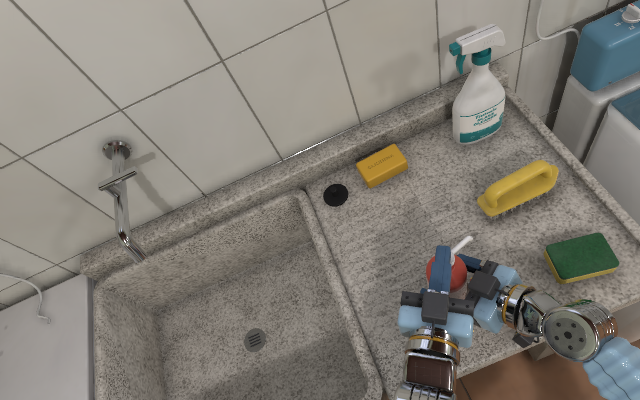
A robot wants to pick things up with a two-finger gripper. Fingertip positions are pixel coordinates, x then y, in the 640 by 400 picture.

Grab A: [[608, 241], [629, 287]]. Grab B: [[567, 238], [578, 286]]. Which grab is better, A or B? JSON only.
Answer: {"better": "B", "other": "slips"}

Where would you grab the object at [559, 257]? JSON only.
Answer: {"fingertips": [[567, 238], [591, 283]]}

